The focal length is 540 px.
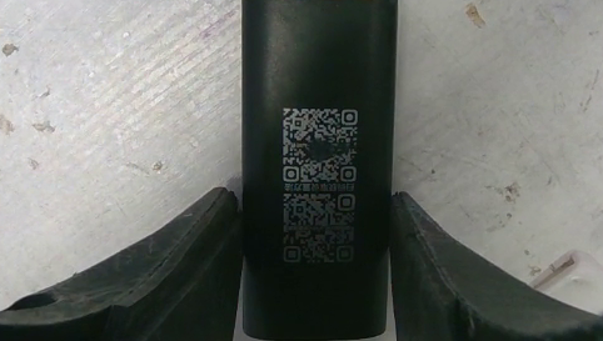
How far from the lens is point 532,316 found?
6.5cm

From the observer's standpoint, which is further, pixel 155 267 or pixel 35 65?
pixel 35 65

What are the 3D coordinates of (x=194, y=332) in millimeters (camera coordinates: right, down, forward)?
(-19, 29, 100)

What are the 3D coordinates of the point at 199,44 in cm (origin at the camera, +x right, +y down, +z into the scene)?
(-2.8, -3.5, 14.8)

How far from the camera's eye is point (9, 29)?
0.148 m

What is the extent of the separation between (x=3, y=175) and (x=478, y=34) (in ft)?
0.454

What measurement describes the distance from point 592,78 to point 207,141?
0.362 feet

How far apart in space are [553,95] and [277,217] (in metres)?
0.085

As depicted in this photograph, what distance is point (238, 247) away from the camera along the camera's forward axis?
0.454ft

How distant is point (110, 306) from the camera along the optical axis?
7.2cm

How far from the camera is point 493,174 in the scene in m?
0.153

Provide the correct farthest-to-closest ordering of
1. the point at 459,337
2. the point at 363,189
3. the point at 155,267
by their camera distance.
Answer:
the point at 363,189
the point at 155,267
the point at 459,337

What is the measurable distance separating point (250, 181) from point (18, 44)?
2.92 inches

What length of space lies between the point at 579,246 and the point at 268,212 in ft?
0.306

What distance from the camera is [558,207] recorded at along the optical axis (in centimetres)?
15.5

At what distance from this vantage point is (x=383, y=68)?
135mm

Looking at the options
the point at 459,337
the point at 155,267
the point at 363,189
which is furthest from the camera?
the point at 363,189

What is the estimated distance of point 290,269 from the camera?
14.2 cm

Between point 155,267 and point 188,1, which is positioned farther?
point 188,1

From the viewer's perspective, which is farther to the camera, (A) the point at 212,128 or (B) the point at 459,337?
(A) the point at 212,128

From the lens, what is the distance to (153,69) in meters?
0.149

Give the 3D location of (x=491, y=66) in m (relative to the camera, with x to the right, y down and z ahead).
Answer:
(0.053, -0.029, 0.147)

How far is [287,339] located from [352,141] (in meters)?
0.055
